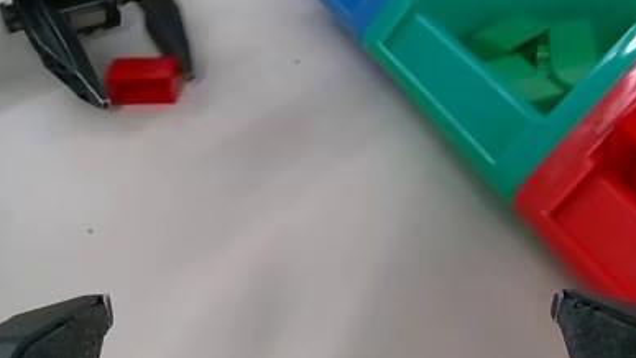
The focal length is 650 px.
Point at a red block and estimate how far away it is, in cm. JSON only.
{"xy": [137, 81], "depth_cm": 30.1}
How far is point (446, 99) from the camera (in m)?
0.252
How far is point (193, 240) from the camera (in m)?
0.261
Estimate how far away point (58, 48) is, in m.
0.307
